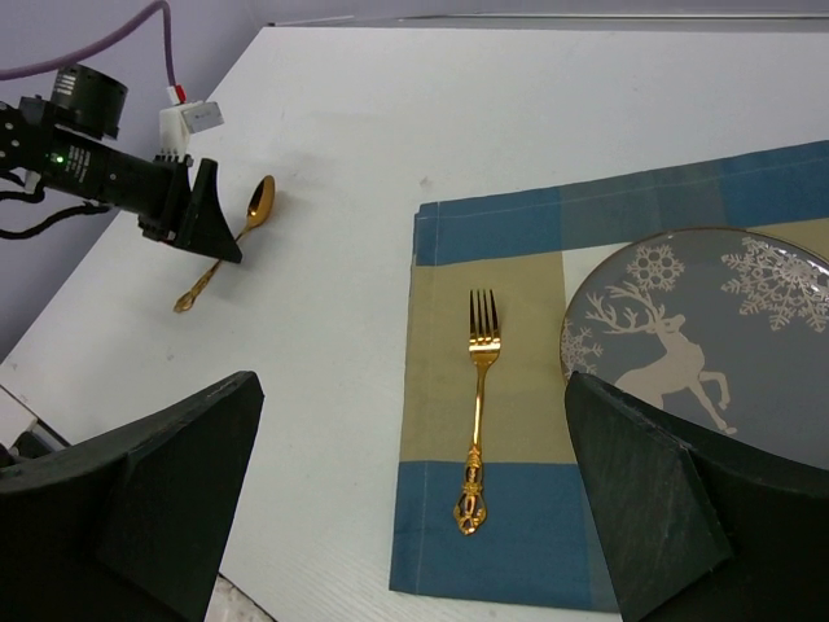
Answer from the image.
The displacement taking the grey plate located at column 701, row 320 to the gold fork located at column 485, row 331, expressed in the camera's left/right, up/down and forward/back, is 16.0 cm left, 1.0 cm down and 6.1 cm forward.
As viewed by the camera, the blue-and-beige checked placemat located at column 527, row 245 sits, relative to the gripper fingers, on the right.
